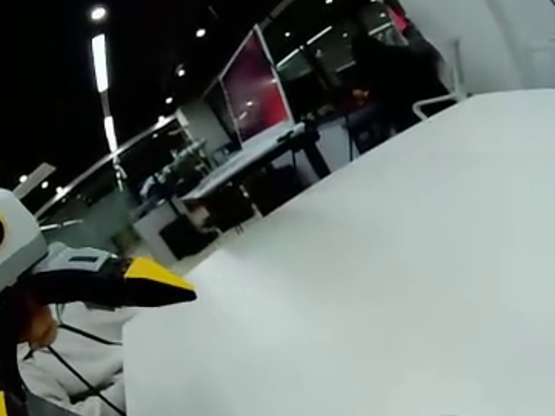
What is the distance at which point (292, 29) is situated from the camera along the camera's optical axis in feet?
12.734

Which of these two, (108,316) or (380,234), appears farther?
(108,316)

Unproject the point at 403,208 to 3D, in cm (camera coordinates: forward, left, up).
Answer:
(36.0, -14.5, 0.5)

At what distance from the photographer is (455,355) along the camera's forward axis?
149 mm

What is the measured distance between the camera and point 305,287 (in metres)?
0.300

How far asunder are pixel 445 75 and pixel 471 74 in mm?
188

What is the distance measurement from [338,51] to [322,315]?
4131 mm

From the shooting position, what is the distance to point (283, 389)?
0.190m

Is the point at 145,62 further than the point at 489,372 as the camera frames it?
Yes

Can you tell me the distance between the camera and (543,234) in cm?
19.8

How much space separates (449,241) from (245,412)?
0.216 meters

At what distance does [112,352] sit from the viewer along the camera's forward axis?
0.688 meters

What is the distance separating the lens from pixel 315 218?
1.536ft

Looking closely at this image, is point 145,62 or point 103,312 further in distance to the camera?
point 145,62

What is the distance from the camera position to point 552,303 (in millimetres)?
140

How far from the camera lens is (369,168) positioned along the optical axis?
1.928 ft

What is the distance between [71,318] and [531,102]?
4.315ft

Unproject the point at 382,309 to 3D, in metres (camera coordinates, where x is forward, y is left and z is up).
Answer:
(0.220, -0.077, -0.071)

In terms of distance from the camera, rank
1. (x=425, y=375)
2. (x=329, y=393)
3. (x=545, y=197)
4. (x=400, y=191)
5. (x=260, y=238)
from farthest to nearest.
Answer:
(x=260, y=238)
(x=400, y=191)
(x=545, y=197)
(x=329, y=393)
(x=425, y=375)

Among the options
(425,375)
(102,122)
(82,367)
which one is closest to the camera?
(425,375)

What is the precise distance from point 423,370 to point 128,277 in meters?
0.186

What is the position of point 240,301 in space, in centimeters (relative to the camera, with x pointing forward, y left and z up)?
(34.0, 4.0, -10.1)

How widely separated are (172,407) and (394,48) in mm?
2316
